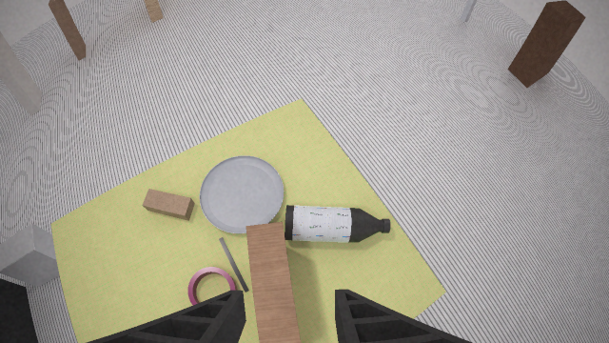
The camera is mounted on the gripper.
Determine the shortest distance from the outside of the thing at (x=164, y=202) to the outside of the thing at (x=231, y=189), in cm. roughly 1.5 centimeters
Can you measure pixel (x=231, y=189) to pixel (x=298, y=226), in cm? roughly 19.1 centimeters
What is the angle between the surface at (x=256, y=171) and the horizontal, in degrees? roughly 1°
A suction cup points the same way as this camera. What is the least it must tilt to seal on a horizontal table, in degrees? roughly 29°
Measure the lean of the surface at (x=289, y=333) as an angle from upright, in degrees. roughly 90°
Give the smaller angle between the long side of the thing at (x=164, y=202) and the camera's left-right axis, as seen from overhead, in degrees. roughly 10°
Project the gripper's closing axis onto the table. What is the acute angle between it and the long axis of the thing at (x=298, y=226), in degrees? roughly 3°
